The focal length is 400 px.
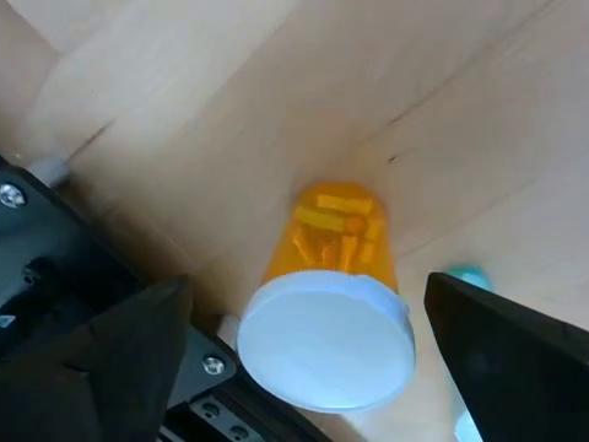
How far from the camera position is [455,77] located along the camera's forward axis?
126 millimetres

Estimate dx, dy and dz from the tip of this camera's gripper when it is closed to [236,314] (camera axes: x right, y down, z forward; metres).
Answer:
(-0.032, 0.026, 0.083)

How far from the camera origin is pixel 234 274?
0.179m

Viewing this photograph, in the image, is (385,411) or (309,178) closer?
(309,178)

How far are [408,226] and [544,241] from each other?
0.048m

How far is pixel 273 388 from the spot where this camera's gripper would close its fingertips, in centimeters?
3.0

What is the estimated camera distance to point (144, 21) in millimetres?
130

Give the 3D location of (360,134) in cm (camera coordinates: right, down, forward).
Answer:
(2.2, -3.0, 13.9)

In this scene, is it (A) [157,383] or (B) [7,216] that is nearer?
(A) [157,383]

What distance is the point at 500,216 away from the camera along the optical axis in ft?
0.482

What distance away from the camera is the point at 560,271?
0.155 meters

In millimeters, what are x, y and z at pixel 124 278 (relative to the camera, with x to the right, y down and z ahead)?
(-70, 23, 158)

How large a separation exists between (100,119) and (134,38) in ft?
0.117

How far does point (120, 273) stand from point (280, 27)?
110 mm

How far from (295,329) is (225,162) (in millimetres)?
75

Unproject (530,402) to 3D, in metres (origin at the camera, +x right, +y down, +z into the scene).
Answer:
(0.040, 0.031, 0.070)

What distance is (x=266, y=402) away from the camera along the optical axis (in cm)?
20.6

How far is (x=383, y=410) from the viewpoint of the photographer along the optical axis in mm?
212

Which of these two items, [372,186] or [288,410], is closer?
[372,186]

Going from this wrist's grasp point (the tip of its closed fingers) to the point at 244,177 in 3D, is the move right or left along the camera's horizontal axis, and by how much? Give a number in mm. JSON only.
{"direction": "left", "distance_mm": 23}

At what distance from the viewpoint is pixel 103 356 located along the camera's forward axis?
6.2 cm

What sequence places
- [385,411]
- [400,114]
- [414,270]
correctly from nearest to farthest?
1. [400,114]
2. [414,270]
3. [385,411]

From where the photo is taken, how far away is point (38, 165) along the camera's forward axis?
0.163 metres

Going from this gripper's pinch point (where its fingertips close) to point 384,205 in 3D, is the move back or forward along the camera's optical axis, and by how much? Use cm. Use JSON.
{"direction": "forward", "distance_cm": 4.2}

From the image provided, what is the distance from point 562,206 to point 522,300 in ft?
0.140

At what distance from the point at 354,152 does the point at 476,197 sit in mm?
46

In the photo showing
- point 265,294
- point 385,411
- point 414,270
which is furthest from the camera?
point 385,411
